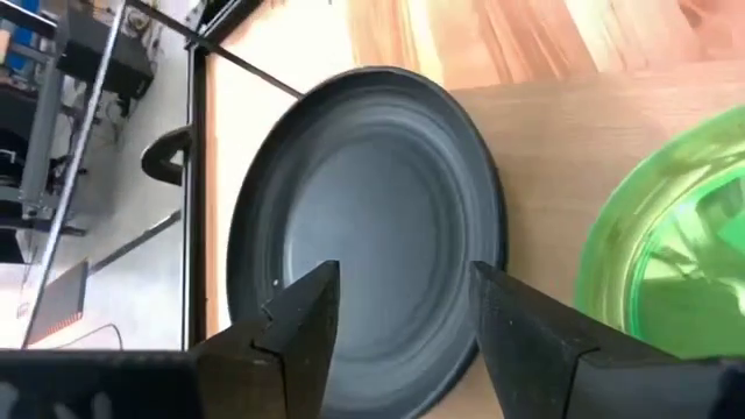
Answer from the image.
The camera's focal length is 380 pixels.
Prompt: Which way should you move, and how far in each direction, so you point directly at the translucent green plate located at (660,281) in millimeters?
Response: right by 101mm, then down by 19mm

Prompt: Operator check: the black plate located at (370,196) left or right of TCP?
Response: left

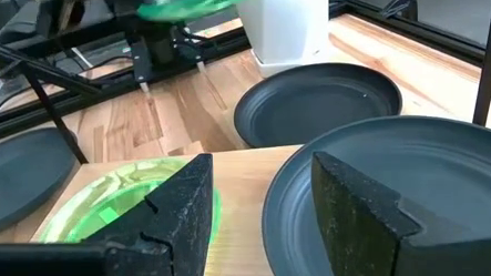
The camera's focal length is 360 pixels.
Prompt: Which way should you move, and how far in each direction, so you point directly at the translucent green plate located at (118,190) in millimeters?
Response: left by 120mm, then down by 144mm

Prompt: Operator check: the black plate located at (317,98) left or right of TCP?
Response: right

